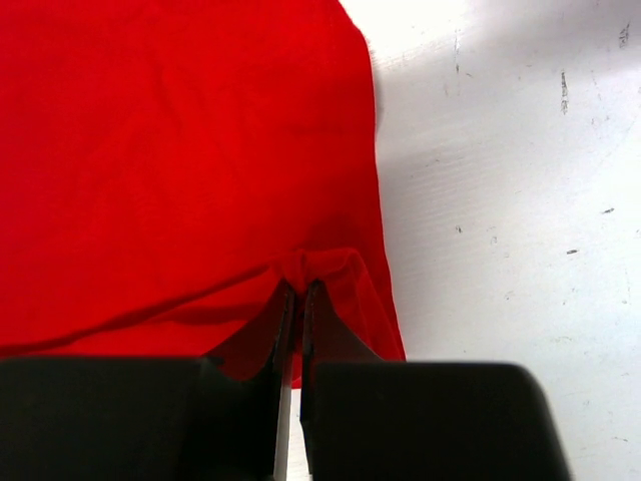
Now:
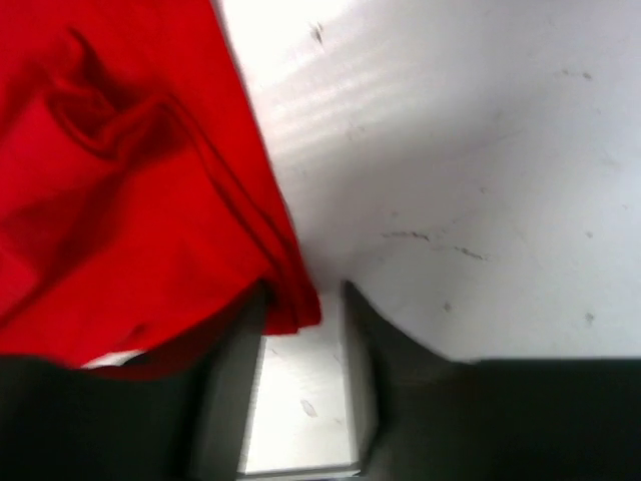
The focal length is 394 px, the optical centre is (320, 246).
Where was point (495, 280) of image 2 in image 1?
out of view
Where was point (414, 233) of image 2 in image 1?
out of view
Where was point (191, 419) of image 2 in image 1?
on the gripper
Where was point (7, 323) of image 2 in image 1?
out of view
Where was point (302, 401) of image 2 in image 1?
out of view
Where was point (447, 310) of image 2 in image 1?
out of view
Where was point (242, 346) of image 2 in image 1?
on the gripper
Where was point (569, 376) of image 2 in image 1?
on the gripper
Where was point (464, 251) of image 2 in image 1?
out of view
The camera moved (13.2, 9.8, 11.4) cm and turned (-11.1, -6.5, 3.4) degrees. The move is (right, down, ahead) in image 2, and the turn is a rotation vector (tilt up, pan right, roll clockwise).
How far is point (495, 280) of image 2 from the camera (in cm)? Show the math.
Same point in image 1: out of view, so can't triangulate
Depth by eye ~ 13.8 cm
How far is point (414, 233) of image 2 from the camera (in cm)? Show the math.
Same point in image 1: out of view, so can't triangulate
Depth by eye ~ 13.1 cm
